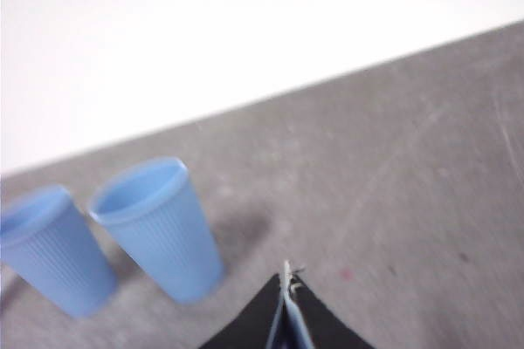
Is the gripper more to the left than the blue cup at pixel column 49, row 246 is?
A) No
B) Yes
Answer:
A) No
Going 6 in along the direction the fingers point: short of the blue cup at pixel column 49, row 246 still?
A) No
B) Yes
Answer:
B) Yes
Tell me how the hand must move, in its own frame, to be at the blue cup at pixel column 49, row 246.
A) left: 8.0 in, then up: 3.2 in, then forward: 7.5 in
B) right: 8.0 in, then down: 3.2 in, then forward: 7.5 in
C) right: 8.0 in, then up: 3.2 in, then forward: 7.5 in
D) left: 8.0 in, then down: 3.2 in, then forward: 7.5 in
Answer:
D) left: 8.0 in, then down: 3.2 in, then forward: 7.5 in
